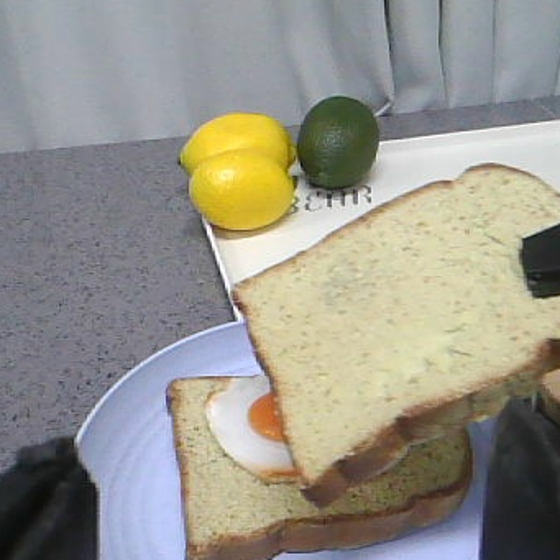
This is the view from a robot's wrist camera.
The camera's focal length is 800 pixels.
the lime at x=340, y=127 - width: 2.5 in
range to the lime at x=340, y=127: 24.6 in
